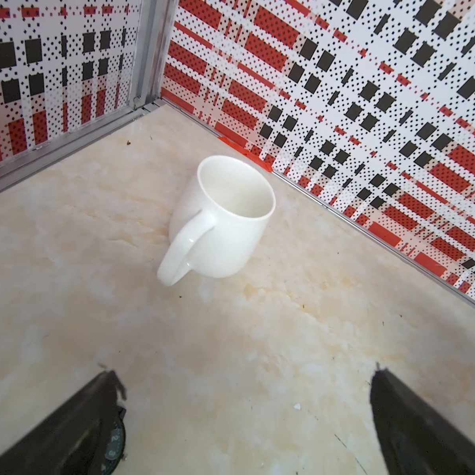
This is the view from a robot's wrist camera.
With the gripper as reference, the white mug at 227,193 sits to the left.
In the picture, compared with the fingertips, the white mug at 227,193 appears higher.
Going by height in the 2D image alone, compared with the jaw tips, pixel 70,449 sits lower.
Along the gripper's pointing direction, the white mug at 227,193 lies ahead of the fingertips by 22 centimetres.
